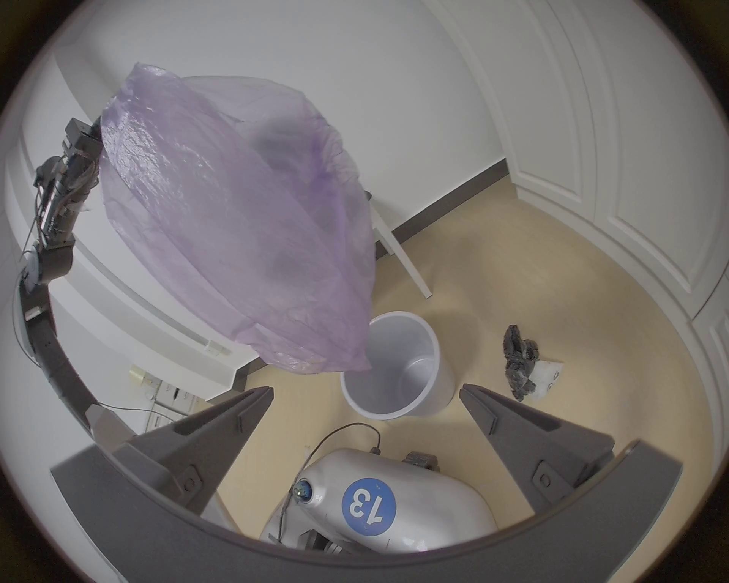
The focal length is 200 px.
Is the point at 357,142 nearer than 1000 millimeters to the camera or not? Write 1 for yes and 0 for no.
1
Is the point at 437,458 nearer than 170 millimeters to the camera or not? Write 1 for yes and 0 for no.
0
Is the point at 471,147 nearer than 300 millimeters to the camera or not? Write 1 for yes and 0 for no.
0
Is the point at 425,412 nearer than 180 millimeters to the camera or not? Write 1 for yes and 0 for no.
0
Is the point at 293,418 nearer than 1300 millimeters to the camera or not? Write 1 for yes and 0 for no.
1
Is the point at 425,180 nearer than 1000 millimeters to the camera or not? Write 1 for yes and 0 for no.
1
